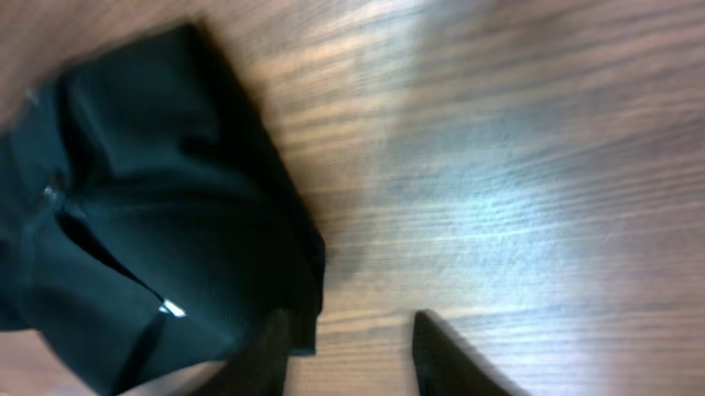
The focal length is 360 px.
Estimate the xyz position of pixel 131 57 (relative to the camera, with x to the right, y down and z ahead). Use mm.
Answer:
(-93, -59, 152)

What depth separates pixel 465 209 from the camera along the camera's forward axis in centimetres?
16.8

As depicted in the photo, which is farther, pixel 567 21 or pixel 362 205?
pixel 362 205

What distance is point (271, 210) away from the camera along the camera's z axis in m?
0.168

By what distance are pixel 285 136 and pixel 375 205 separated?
0.183ft

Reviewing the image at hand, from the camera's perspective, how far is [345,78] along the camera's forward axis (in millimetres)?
150

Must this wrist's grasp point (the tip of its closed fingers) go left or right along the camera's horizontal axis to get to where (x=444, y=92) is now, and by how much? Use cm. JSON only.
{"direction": "right", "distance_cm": 3.8}

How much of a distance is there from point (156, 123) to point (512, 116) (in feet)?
0.477

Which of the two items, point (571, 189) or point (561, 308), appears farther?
point (561, 308)

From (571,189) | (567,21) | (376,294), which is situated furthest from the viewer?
(376,294)

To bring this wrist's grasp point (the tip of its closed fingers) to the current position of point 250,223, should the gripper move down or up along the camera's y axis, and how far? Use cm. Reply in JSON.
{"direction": "up", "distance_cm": 2.3}

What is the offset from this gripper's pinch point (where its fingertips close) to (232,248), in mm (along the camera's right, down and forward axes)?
(-47, -14, 51)

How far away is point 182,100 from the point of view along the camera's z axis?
151 millimetres

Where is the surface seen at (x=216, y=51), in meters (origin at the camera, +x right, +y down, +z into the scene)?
(-0.060, -0.066, 0.161)

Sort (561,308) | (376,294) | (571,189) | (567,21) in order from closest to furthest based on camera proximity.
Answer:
(567,21) → (571,189) → (561,308) → (376,294)

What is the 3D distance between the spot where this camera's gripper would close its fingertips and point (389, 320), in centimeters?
14.3

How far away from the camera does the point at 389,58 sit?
0.462 ft

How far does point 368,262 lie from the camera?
20.5 centimetres

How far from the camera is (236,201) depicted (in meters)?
0.158

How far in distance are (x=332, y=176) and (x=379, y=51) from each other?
0.065 m

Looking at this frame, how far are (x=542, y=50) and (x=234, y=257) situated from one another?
138mm

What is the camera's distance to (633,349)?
182 millimetres

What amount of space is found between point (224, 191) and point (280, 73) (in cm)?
5.8

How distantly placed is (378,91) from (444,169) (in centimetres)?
4.5

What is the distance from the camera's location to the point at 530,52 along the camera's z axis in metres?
0.125

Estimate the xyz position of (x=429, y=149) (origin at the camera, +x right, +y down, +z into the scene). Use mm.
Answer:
(35, -21, 156)

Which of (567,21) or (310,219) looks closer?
(567,21)
